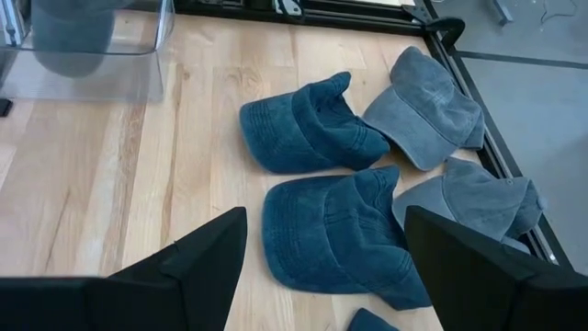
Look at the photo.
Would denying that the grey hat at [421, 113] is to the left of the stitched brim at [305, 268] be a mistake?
no
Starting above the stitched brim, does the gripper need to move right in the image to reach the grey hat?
yes
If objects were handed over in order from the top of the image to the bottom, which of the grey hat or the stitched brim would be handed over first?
the grey hat
